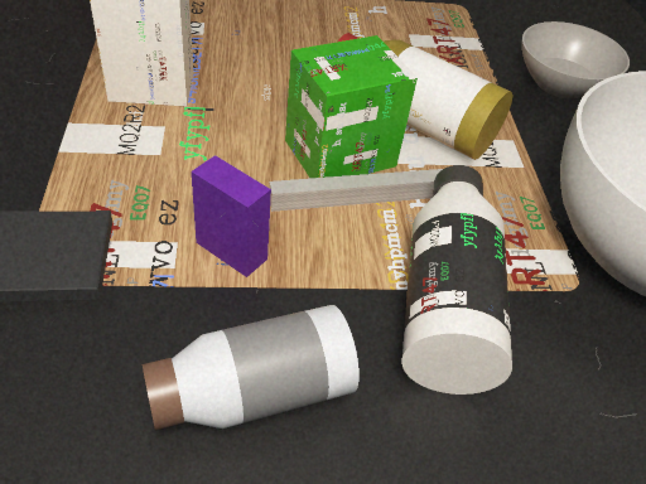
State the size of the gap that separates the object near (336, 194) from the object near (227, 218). 33 mm.
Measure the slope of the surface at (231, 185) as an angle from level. 1 degree.
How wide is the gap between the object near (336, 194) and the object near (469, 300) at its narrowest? 11 mm.
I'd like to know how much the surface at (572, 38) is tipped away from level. 63 degrees.
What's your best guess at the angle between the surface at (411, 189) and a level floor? 88 degrees.
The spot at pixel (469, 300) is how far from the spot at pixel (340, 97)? 147 mm.
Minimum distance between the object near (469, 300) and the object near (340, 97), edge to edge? 43 mm.
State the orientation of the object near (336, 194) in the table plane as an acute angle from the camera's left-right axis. 12 degrees.
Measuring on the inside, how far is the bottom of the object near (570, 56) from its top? 25 mm.
